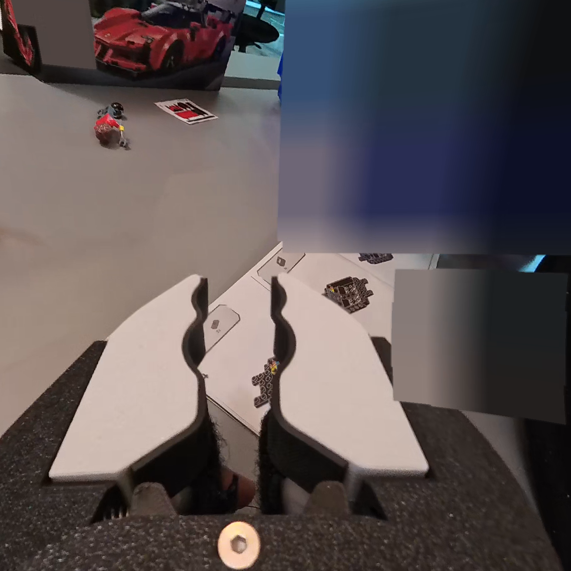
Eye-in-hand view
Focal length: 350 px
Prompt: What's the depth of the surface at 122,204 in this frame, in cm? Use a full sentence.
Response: The surface at 122,204 is at a depth of 25.6 centimetres.

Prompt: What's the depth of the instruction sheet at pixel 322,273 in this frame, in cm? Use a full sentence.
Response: The instruction sheet at pixel 322,273 is at a depth of 29.3 centimetres.

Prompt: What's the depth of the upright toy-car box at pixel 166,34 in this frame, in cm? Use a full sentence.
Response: The upright toy-car box at pixel 166,34 is at a depth of 41.4 centimetres.

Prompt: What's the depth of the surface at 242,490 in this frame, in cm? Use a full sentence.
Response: The surface at 242,490 is at a depth of 14.9 centimetres.

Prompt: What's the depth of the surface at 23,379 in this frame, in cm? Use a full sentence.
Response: The surface at 23,379 is at a depth of 14.1 centimetres.

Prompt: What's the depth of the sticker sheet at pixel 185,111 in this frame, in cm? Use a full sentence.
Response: The sticker sheet at pixel 185,111 is at a depth of 43.7 centimetres.

